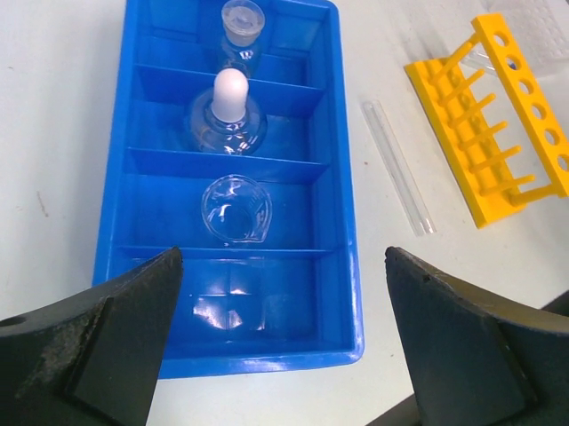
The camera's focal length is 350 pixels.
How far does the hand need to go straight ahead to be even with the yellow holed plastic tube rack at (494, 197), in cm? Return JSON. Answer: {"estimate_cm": 21}
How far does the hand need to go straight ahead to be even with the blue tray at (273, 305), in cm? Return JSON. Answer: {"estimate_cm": 7}
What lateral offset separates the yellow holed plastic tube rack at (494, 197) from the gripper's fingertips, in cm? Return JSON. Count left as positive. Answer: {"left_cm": -26}
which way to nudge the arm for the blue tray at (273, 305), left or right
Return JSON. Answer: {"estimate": "left"}
